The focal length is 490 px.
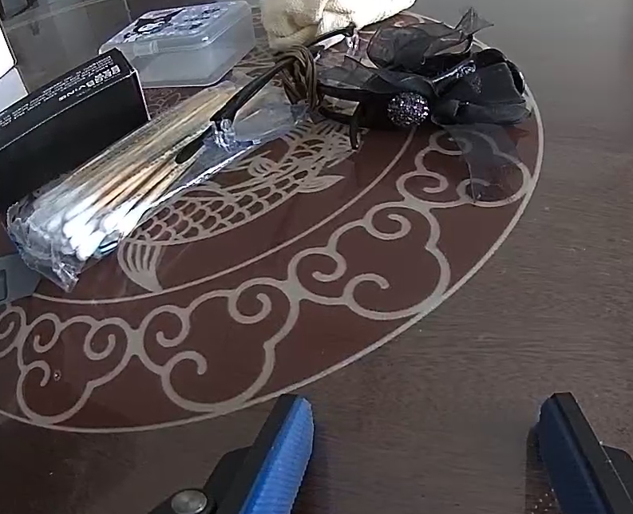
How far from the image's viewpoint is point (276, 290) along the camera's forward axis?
6.18 inches

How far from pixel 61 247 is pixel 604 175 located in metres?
0.21

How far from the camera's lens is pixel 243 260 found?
0.17 metres

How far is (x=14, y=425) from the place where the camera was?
0.461 feet

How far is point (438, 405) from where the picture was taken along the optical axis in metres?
0.12

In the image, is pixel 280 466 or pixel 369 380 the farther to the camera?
pixel 369 380

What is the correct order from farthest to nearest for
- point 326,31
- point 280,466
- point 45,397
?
1. point 326,31
2. point 45,397
3. point 280,466

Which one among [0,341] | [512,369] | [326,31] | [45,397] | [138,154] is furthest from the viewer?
[326,31]

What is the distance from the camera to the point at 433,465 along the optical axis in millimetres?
111

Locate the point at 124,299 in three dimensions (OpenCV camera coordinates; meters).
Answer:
(-0.070, 0.014, 0.167)

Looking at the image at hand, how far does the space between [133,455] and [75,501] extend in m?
0.03

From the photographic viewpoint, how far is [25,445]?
0.14 metres

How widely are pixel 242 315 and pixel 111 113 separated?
0.14 meters

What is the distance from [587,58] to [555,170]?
4.58 inches

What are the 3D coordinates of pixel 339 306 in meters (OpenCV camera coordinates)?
(0.007, 0.015, 0.149)

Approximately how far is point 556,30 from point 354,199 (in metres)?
0.20

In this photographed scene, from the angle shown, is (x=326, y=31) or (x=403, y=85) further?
(x=326, y=31)

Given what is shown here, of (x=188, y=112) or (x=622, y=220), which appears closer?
(x=622, y=220)

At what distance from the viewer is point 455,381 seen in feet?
0.41

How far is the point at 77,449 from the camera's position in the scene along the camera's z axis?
0.13 meters

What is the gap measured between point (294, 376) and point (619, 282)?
105mm

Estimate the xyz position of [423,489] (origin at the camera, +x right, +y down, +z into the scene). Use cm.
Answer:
(2.4, 5.7, 10.8)

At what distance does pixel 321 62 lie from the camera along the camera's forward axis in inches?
8.01
